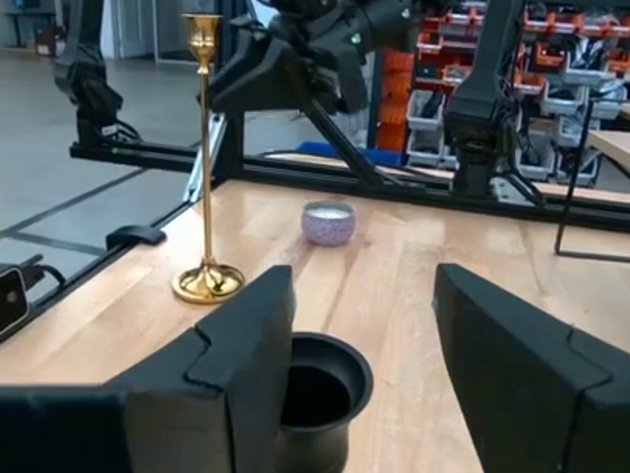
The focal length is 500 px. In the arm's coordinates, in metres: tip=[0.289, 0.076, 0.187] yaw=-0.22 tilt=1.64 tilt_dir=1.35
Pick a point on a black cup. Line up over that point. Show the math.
Black cup: pixel (331, 380)
Going straight down, the gripper lands at: (354, 376)
Offset right in the picture ~ -0.005 m
Offset up in the picture ~ 0.004 m
Picture right, in the arm's axes = (cos(yaw), sin(yaw)) = (cos(-0.22), sin(-0.22)) = (0.976, -0.218)
Picture up, in the arm's axes = (-sin(yaw), cos(yaw)) = (0.218, 0.976)
Move = offset right * picture right + offset up * picture up = -0.005 * (0.976, -0.218) + 0.004 * (0.218, 0.976) = (-0.004, 0.005) m
Goal = tip + move = (0.289, 0.076) + (-0.004, 0.005) = (0.285, 0.081) m
Distance to move = sqrt((-0.004)**2 + 0.005**2) = 0.006 m
Already lined up (within 0.02 m)? 0.006 < 0.02, so yes
